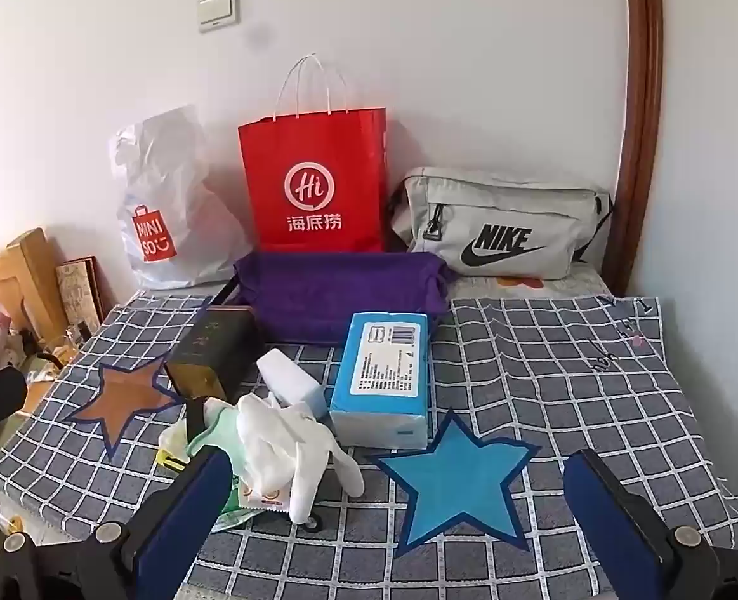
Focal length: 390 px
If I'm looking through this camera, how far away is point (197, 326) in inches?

18.4 inches

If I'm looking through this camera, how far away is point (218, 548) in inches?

10.9 inches

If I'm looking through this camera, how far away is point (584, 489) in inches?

3.1 inches

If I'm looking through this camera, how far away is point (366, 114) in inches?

22.2 inches

